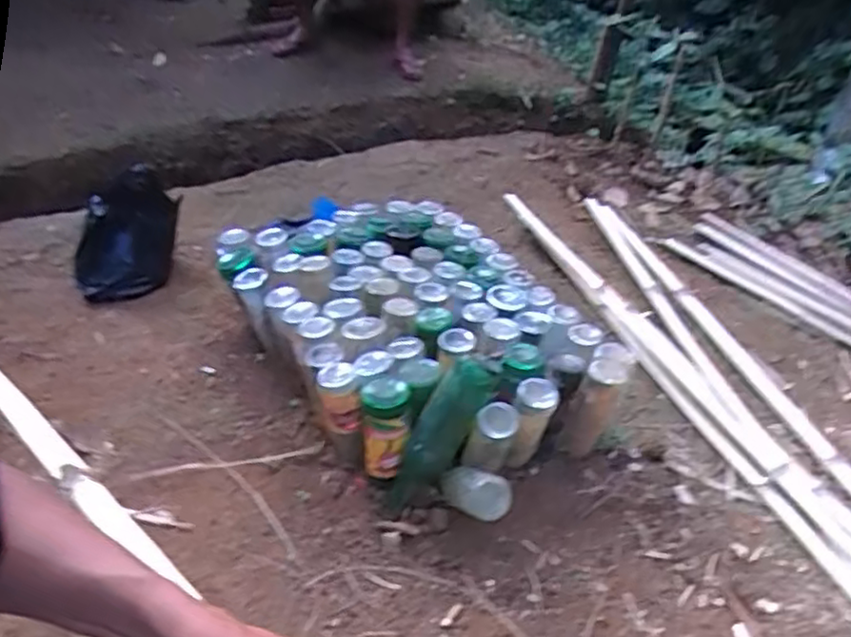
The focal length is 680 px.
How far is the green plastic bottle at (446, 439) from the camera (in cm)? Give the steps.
Edges: (484, 355), (392, 510)
Physical size ~ 26.9 cm
Size in the image = sqrt((484 - 392)**2 + (510 - 355)**2) = 180 px
Depth = focal length * physical size / size in the image = 680 * 26.9 / 180 = 101.6 cm
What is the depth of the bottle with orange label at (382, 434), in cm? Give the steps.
Edges: (384, 376), (384, 480)
Physical size ~ 15.6 cm
Size in the image = 480 - 376 = 104 px
Depth = focal length * physical size / size in the image = 680 * 15.6 / 104 = 102.0 cm
